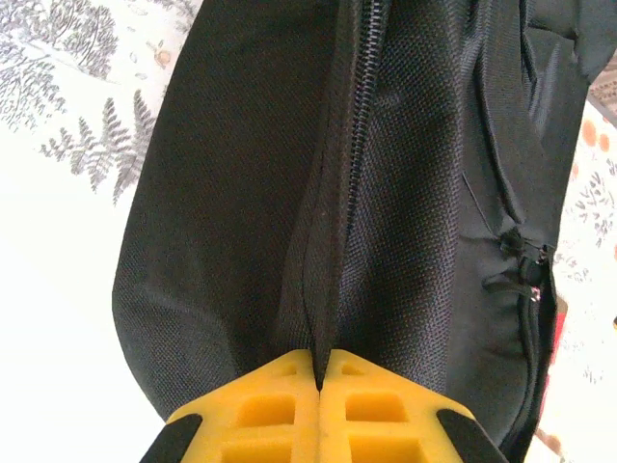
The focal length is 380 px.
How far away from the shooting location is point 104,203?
0.757 ft

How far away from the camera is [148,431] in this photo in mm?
237

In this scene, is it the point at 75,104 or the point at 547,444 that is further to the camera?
the point at 547,444

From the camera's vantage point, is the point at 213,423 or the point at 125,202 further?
the point at 125,202

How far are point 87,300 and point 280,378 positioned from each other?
19.7 cm

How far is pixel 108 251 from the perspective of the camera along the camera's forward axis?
230 mm

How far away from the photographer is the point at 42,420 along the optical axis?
212 millimetres

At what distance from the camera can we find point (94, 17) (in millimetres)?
232

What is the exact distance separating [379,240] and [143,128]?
200 mm

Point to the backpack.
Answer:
(405, 194)

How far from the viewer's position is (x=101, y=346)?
0.227 metres

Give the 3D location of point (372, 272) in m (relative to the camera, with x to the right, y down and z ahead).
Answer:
(0.017, 0.011, 0.104)

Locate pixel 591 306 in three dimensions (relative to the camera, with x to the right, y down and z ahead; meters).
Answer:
(0.369, 0.098, 0.491)

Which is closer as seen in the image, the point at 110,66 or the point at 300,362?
the point at 300,362

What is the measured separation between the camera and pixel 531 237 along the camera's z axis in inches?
12.78

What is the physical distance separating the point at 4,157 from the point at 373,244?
0.221 m

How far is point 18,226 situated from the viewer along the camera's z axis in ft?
0.689

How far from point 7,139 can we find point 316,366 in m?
0.231
